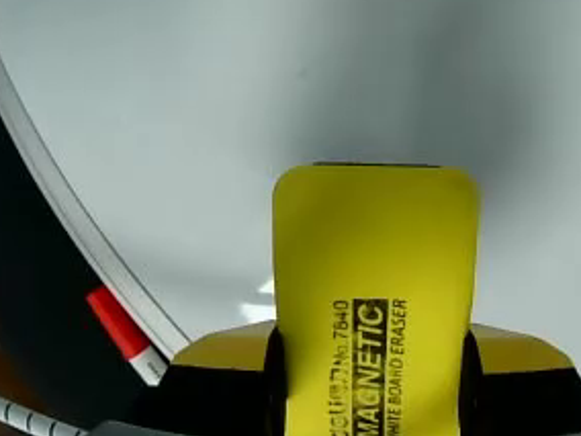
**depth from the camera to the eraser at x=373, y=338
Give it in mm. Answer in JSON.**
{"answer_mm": 98}

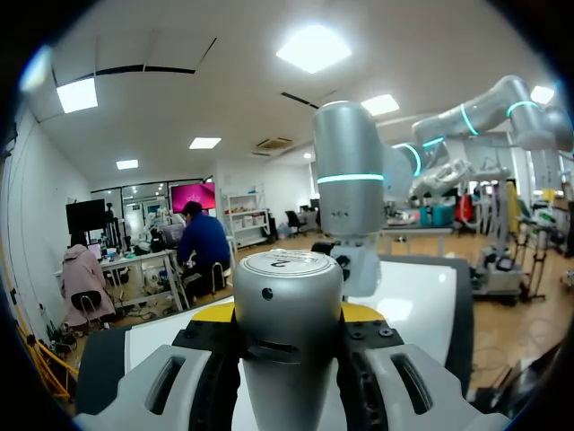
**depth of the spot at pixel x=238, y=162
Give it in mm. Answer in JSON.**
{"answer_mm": 5177}

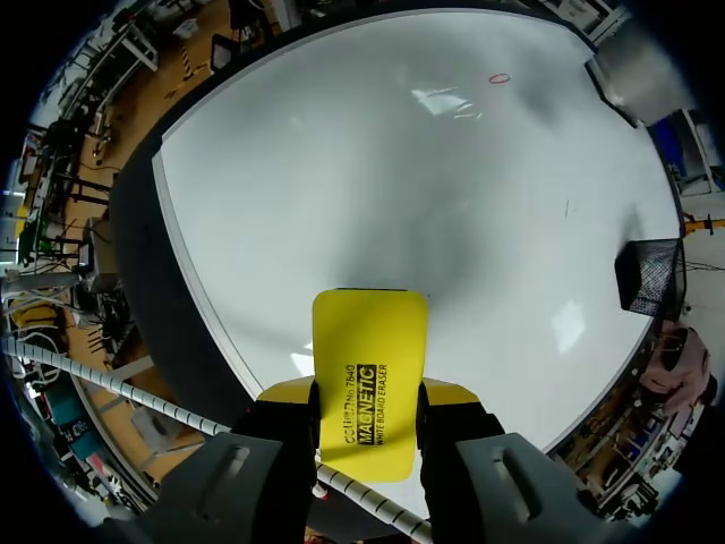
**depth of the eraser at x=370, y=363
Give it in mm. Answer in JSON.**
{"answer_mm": 90}

